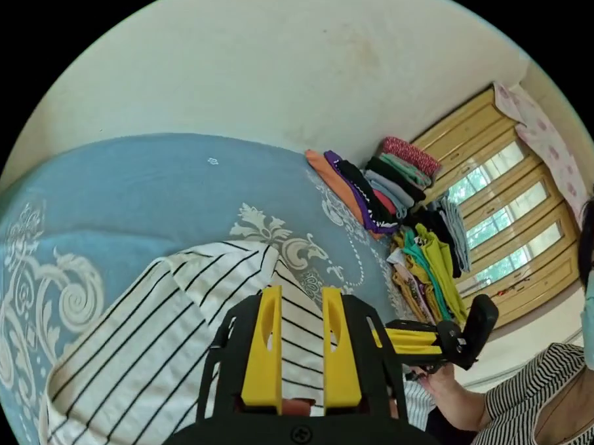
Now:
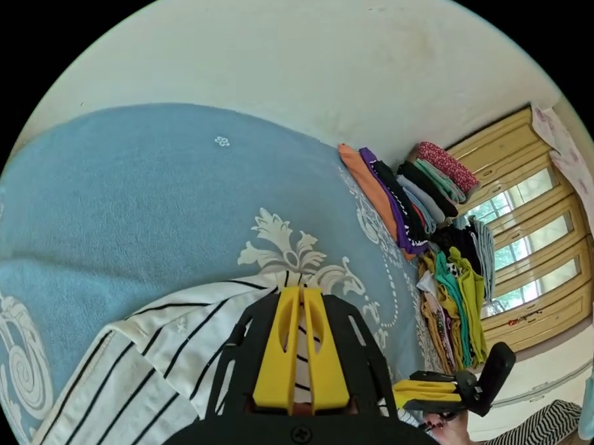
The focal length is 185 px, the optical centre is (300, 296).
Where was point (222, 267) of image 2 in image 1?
[220, 236]
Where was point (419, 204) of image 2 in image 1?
[388, 193]
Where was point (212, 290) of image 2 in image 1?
[214, 248]
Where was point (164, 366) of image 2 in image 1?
[184, 285]
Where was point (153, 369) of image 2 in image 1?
[178, 287]
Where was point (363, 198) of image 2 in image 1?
[329, 192]
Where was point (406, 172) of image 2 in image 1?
[373, 166]
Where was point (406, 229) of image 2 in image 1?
[370, 212]
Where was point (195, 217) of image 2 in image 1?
[201, 208]
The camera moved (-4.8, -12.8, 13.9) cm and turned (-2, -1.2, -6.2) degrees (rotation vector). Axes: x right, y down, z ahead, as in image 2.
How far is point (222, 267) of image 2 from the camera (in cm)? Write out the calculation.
In image 1: (220, 236)
Lens distortion: too large to triangulate
Estimated depth ≈ 24.5 cm
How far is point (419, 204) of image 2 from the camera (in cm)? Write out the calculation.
In image 1: (388, 193)
Lens distortion: too large to triangulate
Estimated depth ≈ 116.6 cm
